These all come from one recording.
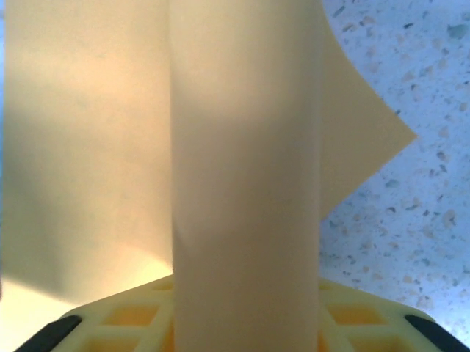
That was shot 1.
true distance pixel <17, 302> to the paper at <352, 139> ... 16 cm
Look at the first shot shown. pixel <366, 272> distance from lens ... 9 cm
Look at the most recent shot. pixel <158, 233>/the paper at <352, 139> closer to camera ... the paper at <352, 139>
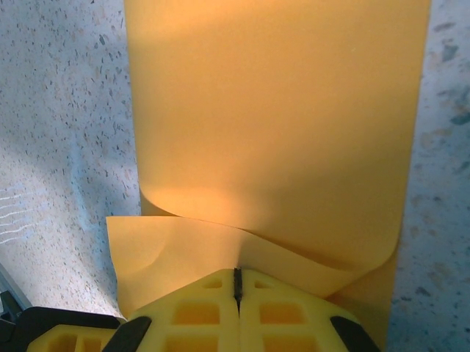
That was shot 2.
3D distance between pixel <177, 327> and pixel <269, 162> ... 5 cm
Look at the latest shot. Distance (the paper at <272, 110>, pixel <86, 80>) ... 11 cm
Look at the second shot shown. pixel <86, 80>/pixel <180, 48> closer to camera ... pixel <180, 48>
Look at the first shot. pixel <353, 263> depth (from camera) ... 9 cm
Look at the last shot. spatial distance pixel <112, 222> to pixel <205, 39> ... 10 cm
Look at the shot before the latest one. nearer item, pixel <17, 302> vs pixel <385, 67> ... pixel <385, 67>
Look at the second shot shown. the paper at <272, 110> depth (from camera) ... 8 cm
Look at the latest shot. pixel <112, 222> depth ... 14 cm
